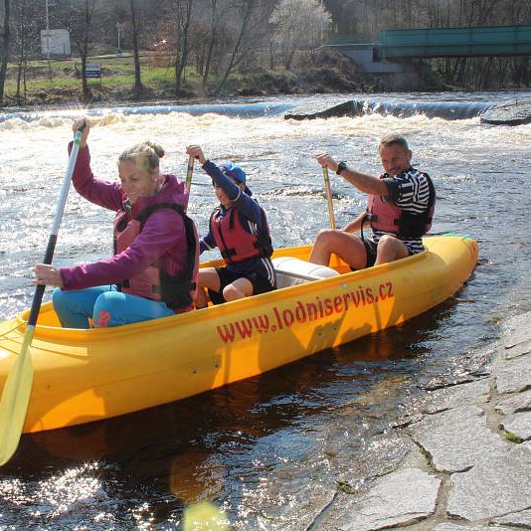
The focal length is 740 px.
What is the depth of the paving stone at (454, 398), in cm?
362.9
